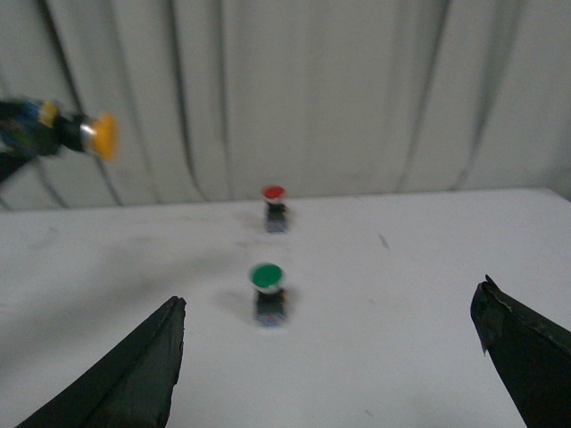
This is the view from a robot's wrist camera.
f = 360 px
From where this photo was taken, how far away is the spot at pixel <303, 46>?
The depth is 547 mm.
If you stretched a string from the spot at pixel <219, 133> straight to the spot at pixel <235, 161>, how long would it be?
Roughly 60 mm in a straight line.
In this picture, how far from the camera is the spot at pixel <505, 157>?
Looks like 660 mm.
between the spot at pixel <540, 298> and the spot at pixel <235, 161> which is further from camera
The spot at pixel <235, 161> is more distant.
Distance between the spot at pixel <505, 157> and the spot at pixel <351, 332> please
About 479 mm, straight-line.
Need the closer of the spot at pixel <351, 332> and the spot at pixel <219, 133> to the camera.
I'd say the spot at pixel <351, 332>.
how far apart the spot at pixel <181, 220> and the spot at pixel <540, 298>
I get 572 mm.
